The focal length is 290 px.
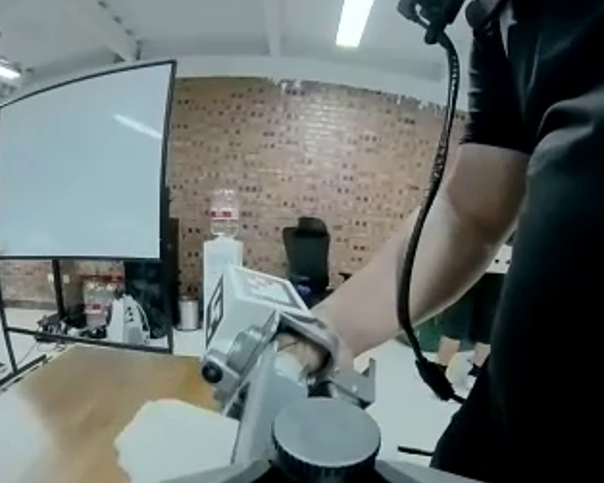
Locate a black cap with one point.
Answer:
(322, 455)

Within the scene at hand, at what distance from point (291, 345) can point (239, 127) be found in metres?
3.039

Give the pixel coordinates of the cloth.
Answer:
(177,443)

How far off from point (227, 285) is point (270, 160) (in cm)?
282.8

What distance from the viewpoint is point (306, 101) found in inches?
116.27

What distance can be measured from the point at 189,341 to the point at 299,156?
200.7cm

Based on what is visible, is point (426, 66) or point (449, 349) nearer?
point (449, 349)

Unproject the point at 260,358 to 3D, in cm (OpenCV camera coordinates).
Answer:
(-2.8, 7.6, 17.9)

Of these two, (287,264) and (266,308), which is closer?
(266,308)

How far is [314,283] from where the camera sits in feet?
8.559

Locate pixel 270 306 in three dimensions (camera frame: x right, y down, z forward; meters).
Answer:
(-0.024, 0.047, 0.210)

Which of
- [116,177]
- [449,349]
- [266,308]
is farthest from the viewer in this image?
[449,349]

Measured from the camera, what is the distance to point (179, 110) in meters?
2.905

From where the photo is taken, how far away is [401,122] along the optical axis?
2.979 meters

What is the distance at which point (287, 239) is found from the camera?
8.570ft

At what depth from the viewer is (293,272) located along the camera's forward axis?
2.578 meters

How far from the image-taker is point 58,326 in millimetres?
2221

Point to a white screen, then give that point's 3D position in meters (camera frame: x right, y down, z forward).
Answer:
(87, 166), at (-0.985, -0.396, 1.234)

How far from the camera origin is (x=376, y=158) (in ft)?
9.682

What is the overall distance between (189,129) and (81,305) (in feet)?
7.032
